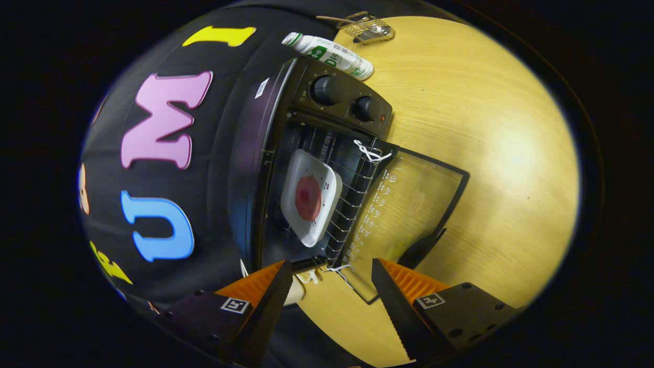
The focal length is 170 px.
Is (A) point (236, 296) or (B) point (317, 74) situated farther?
(B) point (317, 74)

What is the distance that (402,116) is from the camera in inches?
9.38

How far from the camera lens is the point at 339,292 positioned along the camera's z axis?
1.125 feet

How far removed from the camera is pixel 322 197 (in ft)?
0.860

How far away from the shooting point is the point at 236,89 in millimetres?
433

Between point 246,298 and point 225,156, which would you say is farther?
point 225,156

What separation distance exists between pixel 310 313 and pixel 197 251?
524 millimetres

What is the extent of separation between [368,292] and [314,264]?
140 mm

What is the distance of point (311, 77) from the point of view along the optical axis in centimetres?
13.3

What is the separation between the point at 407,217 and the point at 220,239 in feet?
2.193

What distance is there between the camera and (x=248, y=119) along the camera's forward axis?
0.191m

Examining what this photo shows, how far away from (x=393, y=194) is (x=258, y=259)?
0.727ft

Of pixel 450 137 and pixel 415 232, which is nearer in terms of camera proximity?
pixel 450 137

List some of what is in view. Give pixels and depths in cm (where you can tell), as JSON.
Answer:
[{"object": "wooden table", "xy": [489, 154]}, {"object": "bottle", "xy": [333, 54]}, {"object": "small wire basket", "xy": [366, 28]}, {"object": "round reddish food", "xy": [308, 198], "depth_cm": 29.0}, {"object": "toaster oven", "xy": [306, 154], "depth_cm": 29.0}, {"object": "wire rack", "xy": [348, 191]}]

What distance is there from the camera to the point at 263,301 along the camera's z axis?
7.3cm

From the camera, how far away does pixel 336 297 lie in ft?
1.154

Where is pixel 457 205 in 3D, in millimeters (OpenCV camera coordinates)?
(177, 30, 183)

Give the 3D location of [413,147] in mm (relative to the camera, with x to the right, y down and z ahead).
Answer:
(128, -64, 230)
